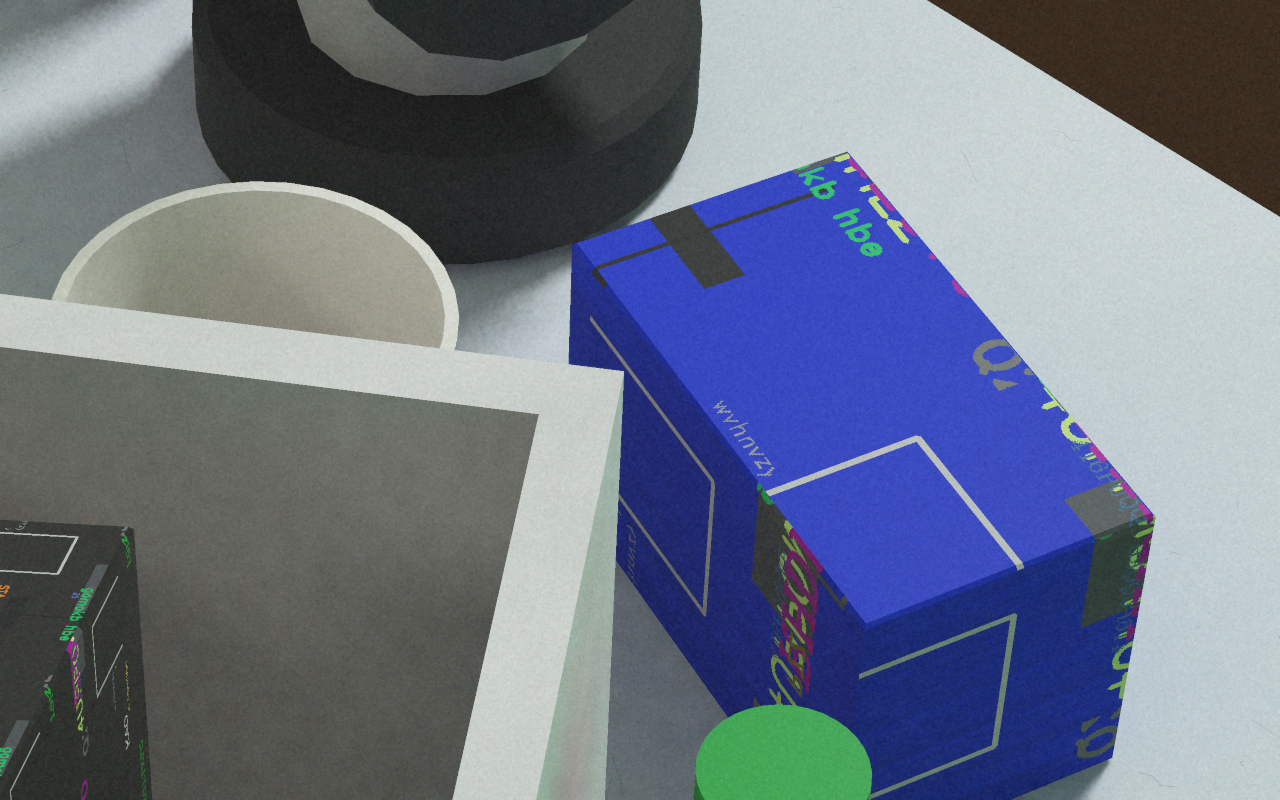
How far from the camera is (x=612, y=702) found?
915 mm

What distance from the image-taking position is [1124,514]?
0.852m

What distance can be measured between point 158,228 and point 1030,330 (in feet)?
0.743

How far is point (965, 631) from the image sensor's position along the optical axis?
84.6 cm

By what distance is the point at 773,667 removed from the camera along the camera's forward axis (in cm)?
87.8

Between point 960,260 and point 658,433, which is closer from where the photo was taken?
point 658,433

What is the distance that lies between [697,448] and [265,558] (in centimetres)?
13.2

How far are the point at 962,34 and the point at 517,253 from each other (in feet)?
0.490

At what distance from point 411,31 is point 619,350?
0.106 m

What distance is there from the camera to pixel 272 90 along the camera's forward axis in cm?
100.4

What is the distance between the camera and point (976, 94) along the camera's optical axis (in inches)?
41.96

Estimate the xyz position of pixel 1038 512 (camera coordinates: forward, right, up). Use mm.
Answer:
(851, 83, -23)

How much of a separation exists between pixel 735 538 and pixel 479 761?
20.1cm

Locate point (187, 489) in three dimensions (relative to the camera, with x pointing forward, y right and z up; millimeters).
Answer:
(766, -84, -17)

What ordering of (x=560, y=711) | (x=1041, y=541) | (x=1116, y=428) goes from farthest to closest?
(x=1116, y=428)
(x=1041, y=541)
(x=560, y=711)

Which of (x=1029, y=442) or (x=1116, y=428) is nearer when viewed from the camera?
(x=1029, y=442)

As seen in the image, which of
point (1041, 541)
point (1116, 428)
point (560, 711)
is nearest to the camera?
point (560, 711)

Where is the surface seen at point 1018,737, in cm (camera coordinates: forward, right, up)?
(88.3, 8.1, -7.3)

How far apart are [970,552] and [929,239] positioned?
0.197 m

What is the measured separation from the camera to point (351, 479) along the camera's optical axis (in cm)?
75.8

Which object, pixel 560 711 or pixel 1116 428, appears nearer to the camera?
pixel 560 711

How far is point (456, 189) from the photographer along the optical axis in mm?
991

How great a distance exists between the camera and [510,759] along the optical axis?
0.682m
